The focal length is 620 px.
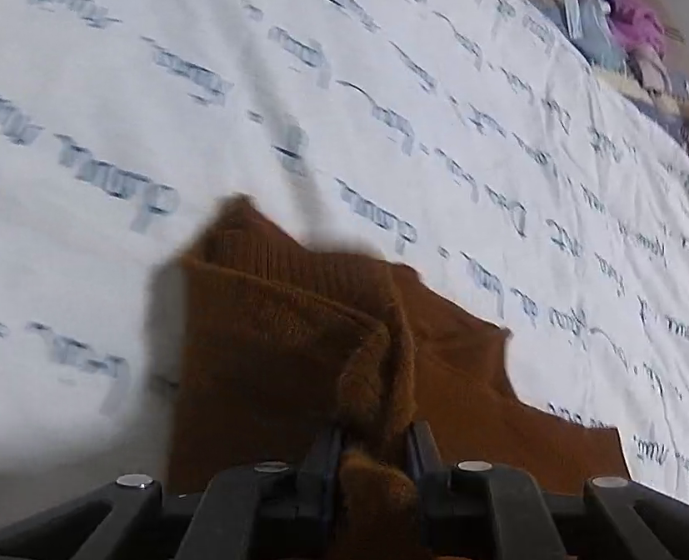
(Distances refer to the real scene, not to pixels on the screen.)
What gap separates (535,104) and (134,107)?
0.350 metres

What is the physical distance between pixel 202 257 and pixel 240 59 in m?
0.109

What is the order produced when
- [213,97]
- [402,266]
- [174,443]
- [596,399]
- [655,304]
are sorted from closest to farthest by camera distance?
[174,443] < [213,97] < [402,266] < [596,399] < [655,304]

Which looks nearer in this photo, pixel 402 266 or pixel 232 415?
pixel 232 415

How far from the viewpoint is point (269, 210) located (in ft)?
0.854

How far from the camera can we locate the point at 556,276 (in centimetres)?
40.1

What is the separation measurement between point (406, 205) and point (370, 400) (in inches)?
7.07

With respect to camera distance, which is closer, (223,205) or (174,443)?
(174,443)

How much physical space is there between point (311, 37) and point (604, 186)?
30.3 centimetres

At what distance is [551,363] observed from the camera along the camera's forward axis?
1.182 feet

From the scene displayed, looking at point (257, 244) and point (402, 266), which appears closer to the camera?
point (257, 244)

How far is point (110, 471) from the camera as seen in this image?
182 mm

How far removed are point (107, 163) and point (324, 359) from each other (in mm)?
108

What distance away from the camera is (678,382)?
469 millimetres

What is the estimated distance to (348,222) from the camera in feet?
0.951

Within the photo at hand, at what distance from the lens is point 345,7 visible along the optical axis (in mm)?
353

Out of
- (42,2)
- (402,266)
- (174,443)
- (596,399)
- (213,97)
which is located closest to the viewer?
(174,443)

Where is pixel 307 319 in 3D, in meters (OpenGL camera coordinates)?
(-0.012, -0.013, -0.198)

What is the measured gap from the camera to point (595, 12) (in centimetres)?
86.4

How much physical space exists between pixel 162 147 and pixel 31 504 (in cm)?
14.1

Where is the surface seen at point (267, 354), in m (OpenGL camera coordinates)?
(-0.024, -0.023, -0.195)

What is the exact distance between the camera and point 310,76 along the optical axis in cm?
30.9

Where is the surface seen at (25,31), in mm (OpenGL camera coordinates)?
(-125, 96, -205)
